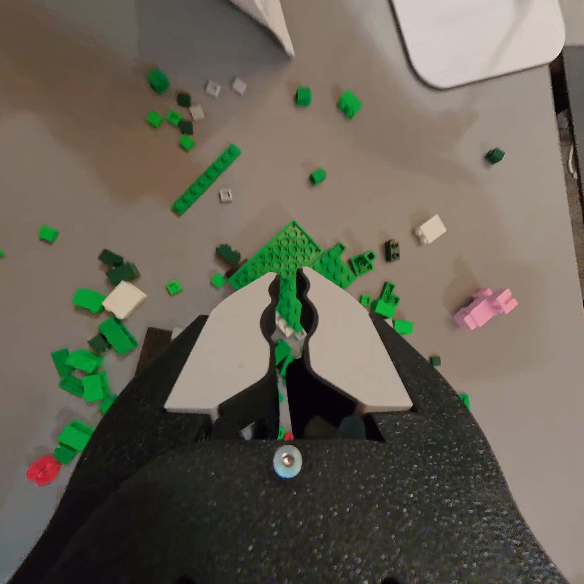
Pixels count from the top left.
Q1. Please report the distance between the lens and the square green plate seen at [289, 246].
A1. 17.6 centimeters

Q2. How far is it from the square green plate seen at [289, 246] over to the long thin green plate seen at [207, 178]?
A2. 7.6 centimeters

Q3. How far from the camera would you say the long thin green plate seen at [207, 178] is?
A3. 17.4 centimeters

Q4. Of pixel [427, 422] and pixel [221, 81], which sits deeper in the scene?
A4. pixel [221, 81]

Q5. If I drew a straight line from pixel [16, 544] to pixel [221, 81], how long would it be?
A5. 33.8 centimeters

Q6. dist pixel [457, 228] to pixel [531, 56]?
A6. 17.6 centimeters

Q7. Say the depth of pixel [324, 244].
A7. 19.4 centimeters

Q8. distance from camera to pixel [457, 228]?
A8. 21.5 centimeters

